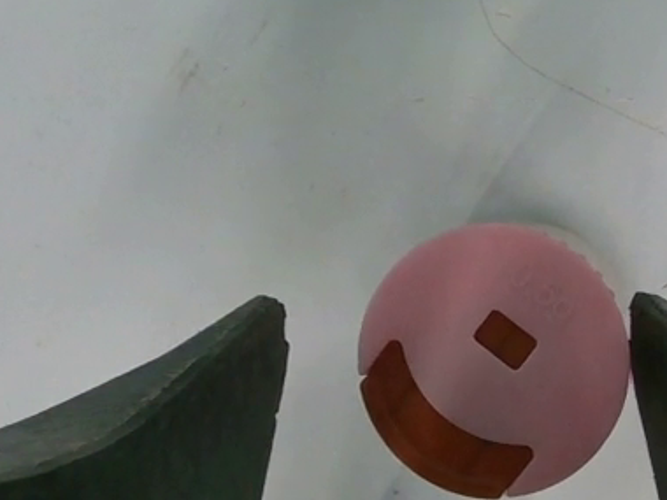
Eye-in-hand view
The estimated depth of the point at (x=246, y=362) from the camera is 127 mm.
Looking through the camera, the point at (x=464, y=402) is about 125 mm away.
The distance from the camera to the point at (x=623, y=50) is 221 mm.
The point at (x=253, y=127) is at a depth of 257 mm.
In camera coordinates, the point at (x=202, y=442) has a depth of 106 mm.
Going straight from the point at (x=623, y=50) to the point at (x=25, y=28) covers 208 mm.
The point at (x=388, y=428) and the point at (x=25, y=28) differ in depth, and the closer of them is the point at (x=388, y=428).
